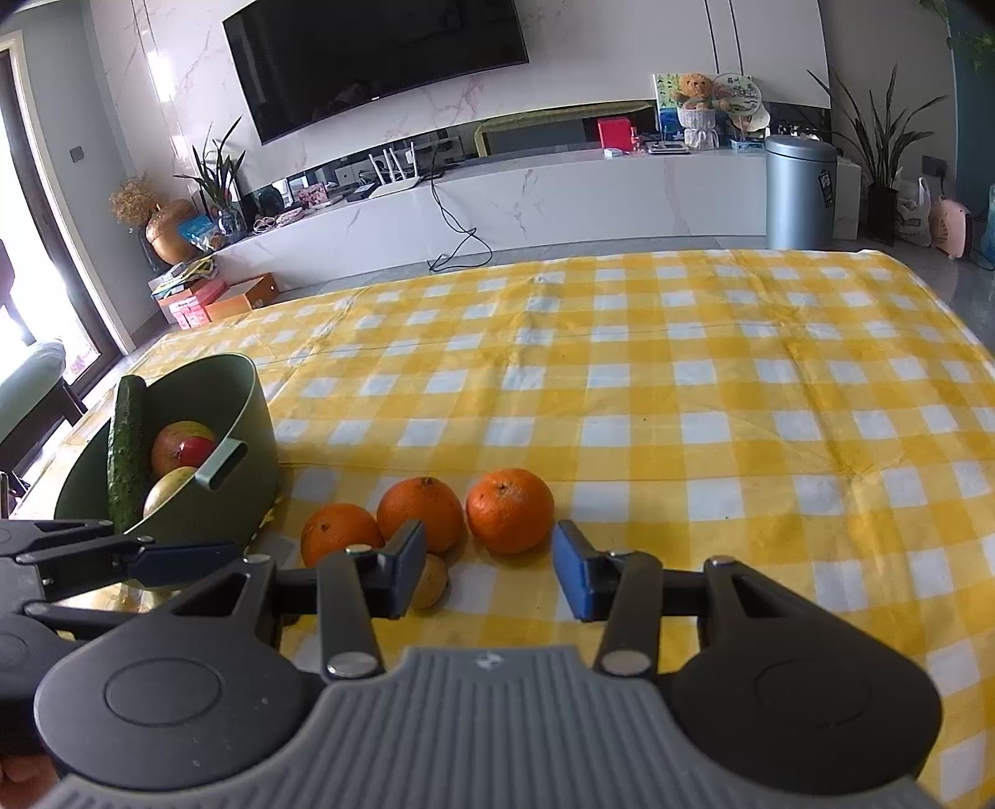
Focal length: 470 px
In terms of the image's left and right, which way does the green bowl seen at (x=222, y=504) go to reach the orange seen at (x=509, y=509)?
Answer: Right
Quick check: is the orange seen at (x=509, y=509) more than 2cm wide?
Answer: Yep
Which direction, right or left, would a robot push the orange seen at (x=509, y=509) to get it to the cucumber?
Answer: Left
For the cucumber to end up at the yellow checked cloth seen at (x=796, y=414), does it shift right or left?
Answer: Right
